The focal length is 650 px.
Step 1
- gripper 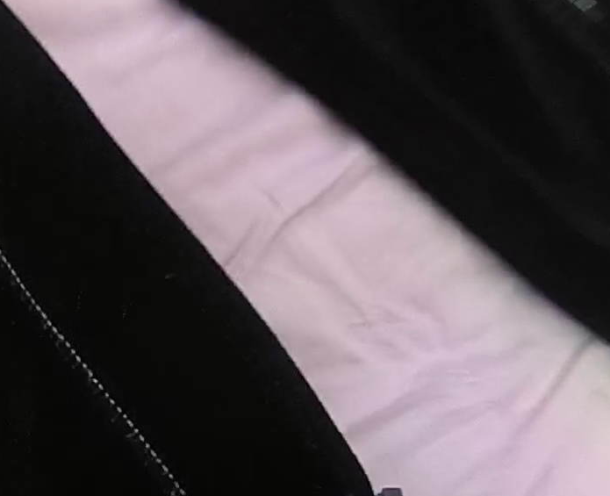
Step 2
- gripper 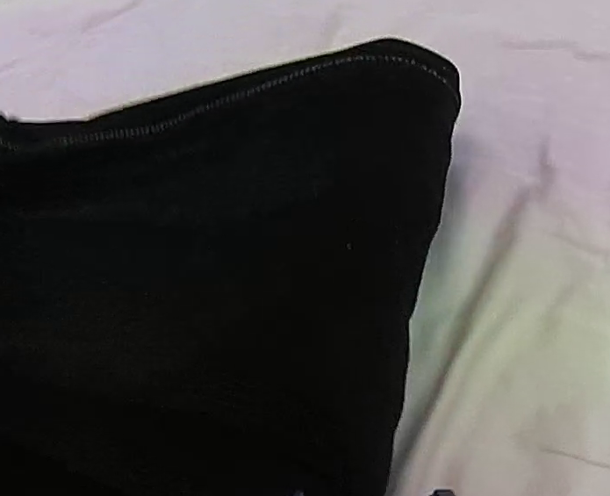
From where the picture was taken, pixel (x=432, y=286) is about 26.6 centimetres away.
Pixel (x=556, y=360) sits 22.9 centimetres from the camera.
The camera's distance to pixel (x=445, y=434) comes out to 21.9 centimetres.
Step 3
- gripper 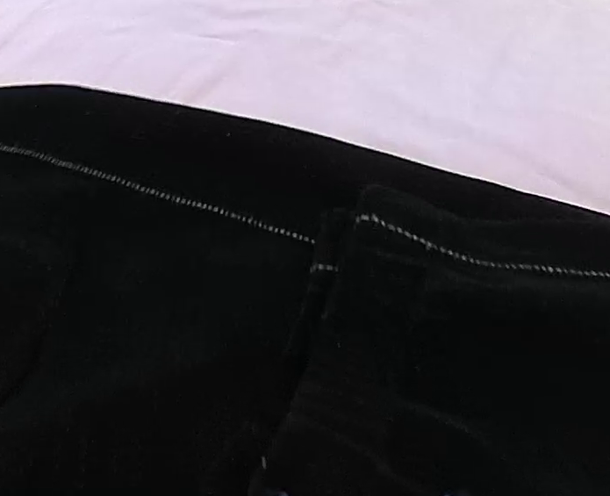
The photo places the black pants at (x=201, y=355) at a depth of 22.5 centimetres.
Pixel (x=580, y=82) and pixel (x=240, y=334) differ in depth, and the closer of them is pixel (x=240, y=334).
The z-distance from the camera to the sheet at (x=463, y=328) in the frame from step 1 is 25.6 centimetres.
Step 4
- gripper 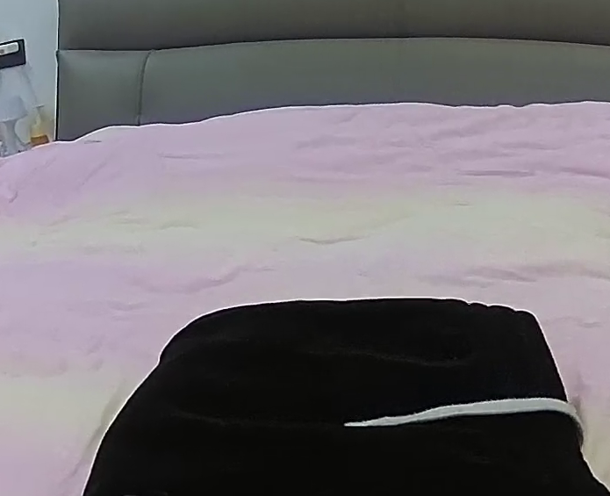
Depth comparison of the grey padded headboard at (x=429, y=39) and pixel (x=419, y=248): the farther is the grey padded headboard at (x=429, y=39).
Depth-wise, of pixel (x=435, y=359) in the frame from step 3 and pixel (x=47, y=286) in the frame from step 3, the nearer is pixel (x=435, y=359) in the frame from step 3.
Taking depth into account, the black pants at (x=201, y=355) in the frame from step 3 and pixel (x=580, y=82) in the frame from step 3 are 25.6 centimetres apart.
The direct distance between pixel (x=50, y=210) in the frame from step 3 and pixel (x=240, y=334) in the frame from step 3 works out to 11.3 centimetres.
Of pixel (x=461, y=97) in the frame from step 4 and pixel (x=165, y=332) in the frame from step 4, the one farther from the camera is pixel (x=461, y=97) in the frame from step 4.
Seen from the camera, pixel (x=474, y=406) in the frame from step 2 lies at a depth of 22.6 centimetres.
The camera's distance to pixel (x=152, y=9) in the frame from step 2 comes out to 53.9 centimetres.
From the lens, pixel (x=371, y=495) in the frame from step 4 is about 34.8 centimetres away.
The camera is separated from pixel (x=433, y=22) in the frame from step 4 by 135.7 centimetres.
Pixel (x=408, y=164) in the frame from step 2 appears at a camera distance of 24.5 centimetres.
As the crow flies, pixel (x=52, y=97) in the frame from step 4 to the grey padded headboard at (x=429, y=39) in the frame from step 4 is 113.3 centimetres.
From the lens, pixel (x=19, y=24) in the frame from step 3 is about 46.3 centimetres away.
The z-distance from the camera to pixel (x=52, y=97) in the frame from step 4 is 185.2 centimetres.
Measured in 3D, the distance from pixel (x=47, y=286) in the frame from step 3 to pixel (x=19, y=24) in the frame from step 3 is 30.9 centimetres.
